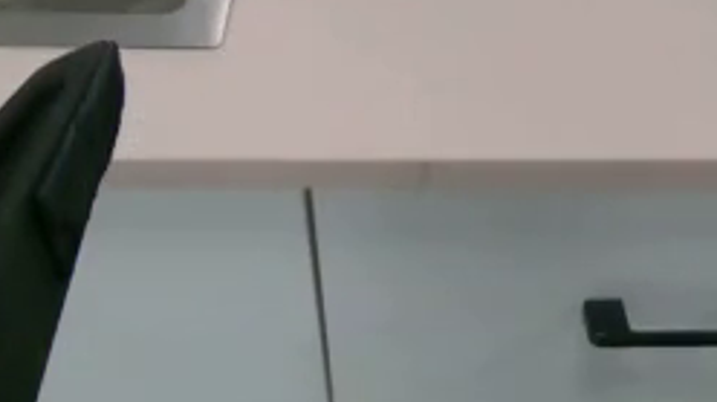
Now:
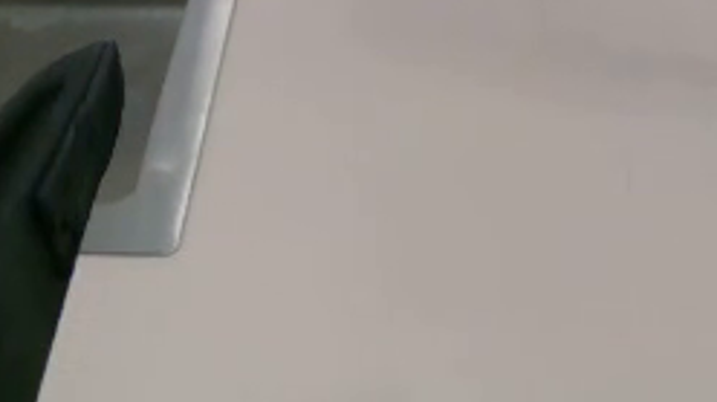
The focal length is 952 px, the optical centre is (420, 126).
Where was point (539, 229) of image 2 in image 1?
[512, 32]
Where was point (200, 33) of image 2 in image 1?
out of view
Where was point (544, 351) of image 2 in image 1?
[516, 110]
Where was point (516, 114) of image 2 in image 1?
out of view
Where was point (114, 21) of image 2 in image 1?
out of view
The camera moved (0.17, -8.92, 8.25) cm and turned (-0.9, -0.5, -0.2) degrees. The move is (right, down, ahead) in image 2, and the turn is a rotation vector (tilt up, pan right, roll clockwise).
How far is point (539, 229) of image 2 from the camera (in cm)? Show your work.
In image 1: (512, 32)
Lens distortion: small
Corrected for the turn = (512, 32) rotated by (0.9, 0.5, 0.2) degrees = (521, 17)
Parallax in y = 17 - 229 = -212 px
Pixels from centre = 17 - 126 = -109 px
Depth = (focal length * move down - pixels from centre * move ahead) / parallax = (952 * (-8.92) - (-109) * 8.25) / (-212) = (-8491.84 - (-899.25)) / (-212) = -7592.59 / (-212) = 35.8 cm
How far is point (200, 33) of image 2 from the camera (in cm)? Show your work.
In image 1: out of view, so can't triangulate
Depth by eye: about 43.1 cm
